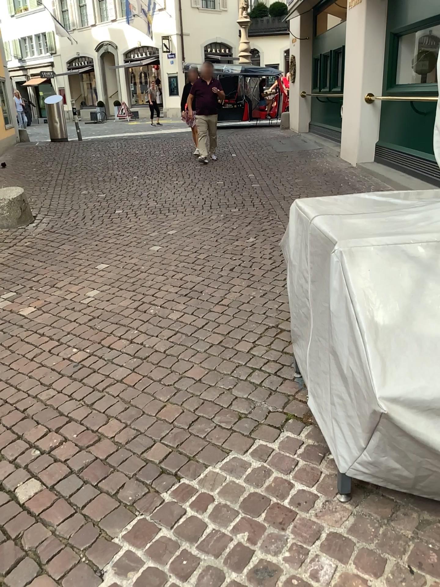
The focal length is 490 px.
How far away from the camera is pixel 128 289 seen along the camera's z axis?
3.72m

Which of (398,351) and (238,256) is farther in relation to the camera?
(238,256)

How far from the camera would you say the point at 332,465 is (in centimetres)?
186

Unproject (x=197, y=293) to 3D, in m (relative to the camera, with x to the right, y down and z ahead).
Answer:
(-0.16, 0.05, 3.50)

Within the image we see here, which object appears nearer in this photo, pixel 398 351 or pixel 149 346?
pixel 398 351

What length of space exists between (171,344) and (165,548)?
4.54ft

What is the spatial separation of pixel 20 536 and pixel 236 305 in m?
1.90

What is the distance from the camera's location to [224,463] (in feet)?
6.41

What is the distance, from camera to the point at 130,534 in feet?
5.53

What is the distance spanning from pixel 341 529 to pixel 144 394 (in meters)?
1.19

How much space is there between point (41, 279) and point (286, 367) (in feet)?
8.31

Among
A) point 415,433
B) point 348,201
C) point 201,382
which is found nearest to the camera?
point 415,433

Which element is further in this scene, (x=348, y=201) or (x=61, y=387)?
(x=61, y=387)

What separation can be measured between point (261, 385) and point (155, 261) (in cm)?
205

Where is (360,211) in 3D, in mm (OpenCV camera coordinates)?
(485, -262, 1680)

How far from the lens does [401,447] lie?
4.71 feet

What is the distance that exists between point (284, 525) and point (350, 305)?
81 cm

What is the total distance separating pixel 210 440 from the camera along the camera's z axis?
6.86 ft

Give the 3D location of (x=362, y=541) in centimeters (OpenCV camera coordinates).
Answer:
(46, 81, 156)

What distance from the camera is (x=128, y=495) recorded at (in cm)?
185

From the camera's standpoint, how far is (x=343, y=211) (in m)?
1.69

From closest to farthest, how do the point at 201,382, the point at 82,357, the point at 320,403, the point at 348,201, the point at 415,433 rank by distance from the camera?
the point at 415,433 < the point at 348,201 < the point at 320,403 < the point at 201,382 < the point at 82,357

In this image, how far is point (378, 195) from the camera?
68.3 inches
